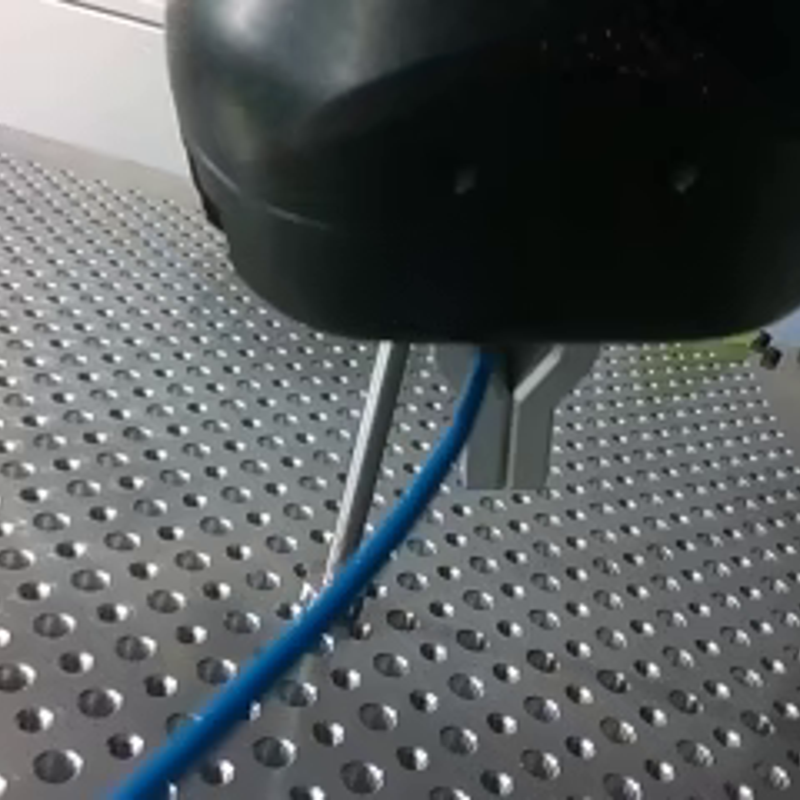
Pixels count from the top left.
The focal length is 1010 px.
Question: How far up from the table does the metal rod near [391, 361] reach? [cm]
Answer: 7.7

